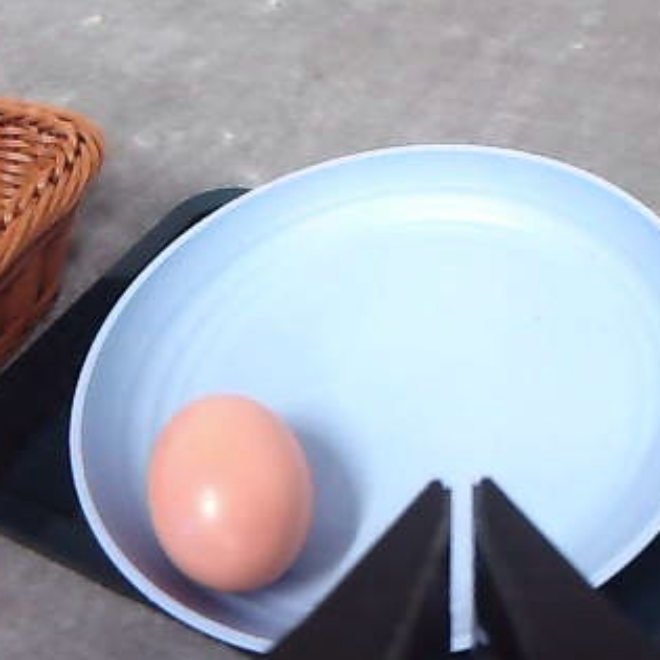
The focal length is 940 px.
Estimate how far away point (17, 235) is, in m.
0.306
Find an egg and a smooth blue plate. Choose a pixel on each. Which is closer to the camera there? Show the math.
Egg: at (227, 472), depth ~ 24.3 cm
Smooth blue plate: at (455, 315), depth ~ 32.8 cm
Compare the depths: 24.3 < 32.8
Answer: egg
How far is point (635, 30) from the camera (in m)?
0.467
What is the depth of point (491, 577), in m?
0.095
